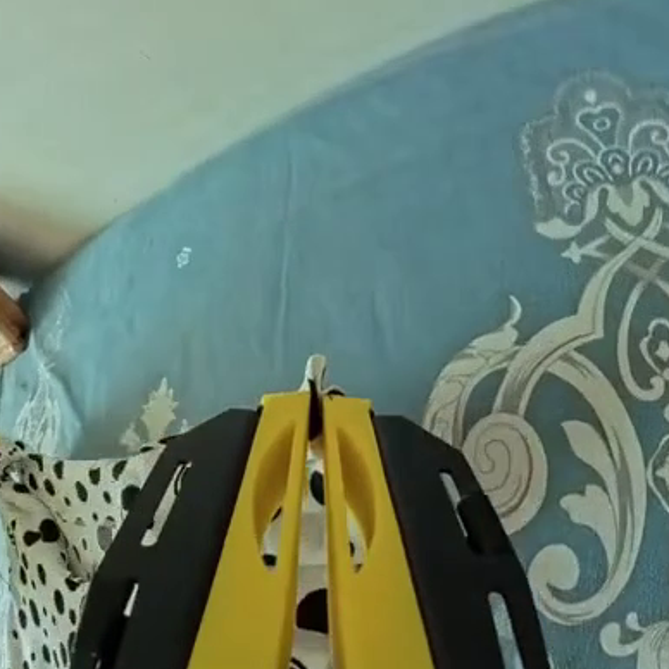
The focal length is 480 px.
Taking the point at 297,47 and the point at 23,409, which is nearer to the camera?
the point at 297,47

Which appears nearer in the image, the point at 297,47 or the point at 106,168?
the point at 297,47

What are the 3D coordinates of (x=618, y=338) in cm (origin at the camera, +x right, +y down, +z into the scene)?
(14.6, -0.2, 22.7)

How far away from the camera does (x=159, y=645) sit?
2.22 inches

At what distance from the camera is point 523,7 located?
368mm

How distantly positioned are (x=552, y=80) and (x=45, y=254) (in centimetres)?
95.3

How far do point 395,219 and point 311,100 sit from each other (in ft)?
0.751

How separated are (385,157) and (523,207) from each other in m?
0.138

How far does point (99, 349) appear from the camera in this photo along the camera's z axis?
2.020ft

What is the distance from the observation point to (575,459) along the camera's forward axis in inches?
8.55

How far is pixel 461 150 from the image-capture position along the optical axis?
34.2 centimetres

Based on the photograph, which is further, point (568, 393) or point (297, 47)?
point (297, 47)

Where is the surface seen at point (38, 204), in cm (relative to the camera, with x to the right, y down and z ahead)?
(-51.3, -24.6, 75.0)

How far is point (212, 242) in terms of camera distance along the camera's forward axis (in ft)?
1.673

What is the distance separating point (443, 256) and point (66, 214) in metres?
0.731

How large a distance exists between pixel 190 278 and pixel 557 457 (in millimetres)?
415

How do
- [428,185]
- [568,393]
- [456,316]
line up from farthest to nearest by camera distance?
1. [428,185]
2. [456,316]
3. [568,393]

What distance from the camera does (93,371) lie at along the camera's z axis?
0.605 meters

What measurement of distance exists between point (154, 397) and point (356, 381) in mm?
257

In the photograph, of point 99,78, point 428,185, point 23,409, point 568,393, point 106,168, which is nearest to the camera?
point 568,393

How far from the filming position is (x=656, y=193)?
0.792 feet

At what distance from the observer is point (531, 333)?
0.258 metres

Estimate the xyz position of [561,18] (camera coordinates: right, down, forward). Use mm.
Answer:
(186, -267, 336)
